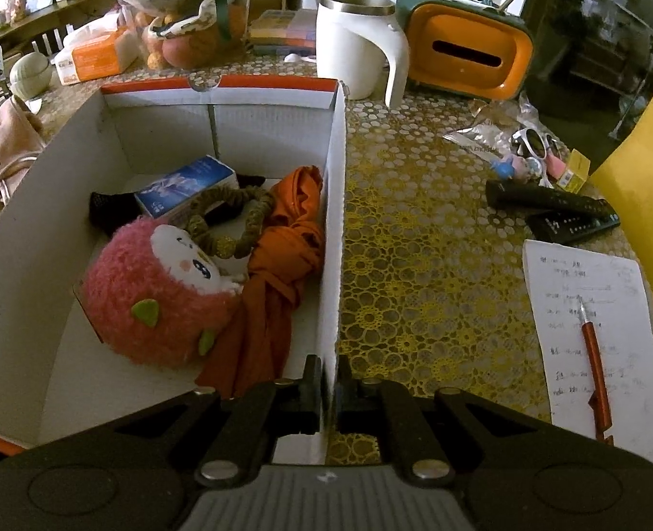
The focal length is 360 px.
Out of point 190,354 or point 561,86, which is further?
point 561,86

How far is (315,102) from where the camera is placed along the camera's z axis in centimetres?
25.4

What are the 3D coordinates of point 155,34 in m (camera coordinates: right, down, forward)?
(-0.247, -0.338, 0.400)

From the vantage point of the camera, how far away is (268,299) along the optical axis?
22.4 cm

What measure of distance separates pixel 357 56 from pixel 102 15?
190.1 centimetres

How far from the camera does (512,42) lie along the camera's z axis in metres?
0.36

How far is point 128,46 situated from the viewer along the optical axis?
0.45 meters

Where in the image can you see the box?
(335, 227)

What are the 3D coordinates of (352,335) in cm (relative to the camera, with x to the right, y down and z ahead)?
(1.8, 4.9, 25.1)

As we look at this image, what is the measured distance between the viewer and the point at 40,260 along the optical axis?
0.19 metres

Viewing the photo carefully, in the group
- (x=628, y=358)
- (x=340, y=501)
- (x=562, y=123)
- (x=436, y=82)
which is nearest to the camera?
(x=340, y=501)

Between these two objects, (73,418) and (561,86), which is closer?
(73,418)

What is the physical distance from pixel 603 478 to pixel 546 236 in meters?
0.32

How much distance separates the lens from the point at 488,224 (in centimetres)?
32.3

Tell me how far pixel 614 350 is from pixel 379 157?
1.021ft

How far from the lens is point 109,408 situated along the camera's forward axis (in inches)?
6.96

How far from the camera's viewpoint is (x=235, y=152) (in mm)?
295

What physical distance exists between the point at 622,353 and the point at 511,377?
0.476 ft
